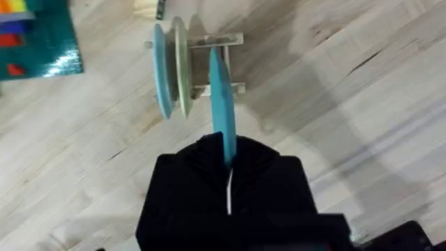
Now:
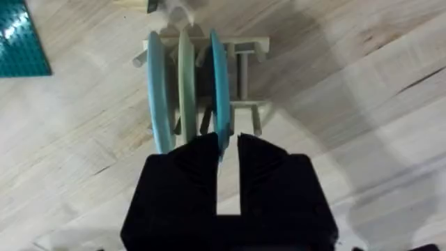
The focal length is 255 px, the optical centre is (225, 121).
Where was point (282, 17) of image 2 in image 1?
[252, 20]
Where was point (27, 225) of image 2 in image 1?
[47, 215]
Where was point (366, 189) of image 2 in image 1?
[340, 163]
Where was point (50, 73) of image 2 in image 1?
[83, 72]
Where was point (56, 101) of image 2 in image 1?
[85, 94]
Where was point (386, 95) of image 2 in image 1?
[339, 76]
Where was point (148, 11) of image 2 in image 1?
[157, 18]
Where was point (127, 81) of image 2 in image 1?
[139, 75]
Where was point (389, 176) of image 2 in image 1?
[357, 149]
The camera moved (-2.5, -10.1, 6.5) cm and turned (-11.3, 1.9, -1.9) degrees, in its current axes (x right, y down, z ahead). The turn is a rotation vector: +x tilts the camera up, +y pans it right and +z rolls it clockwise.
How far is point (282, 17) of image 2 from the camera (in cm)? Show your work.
In image 1: (252, 20)
Lens distortion: small
With the camera's turn undone = (252, 20) rotated by (11.3, -1.9, 1.9) degrees = (250, -43)
Parallax in y = -43 - 17 = -60 px
Pixels from centre = -43 - 121 = -164 px
Depth = (focal length * move down - pixels from centre * move ahead) / parallax = (255 * (-10.1) - (-164) * 6.5) / (-60) = (-2575.5 - (-1066)) / (-60) = -1509.5 / (-60) = 25.2 cm
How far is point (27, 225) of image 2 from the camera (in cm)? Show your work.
In image 1: (47, 215)
Lens distortion: small
With the camera's turn undone = (47, 215) rotated by (11.3, -1.9, 1.9) degrees = (41, 157)
Parallax in y = 157 - 225 = -68 px
Pixels from centre = 157 - 121 = 36 px
Depth = (focal length * move down - pixels from centre * move ahead) / parallax = (255 * (-10.1) - 36 * 6.5) / (-68) = (-2575.5 - 234) / (-68) = -2809.5 / (-68) = 41.3 cm
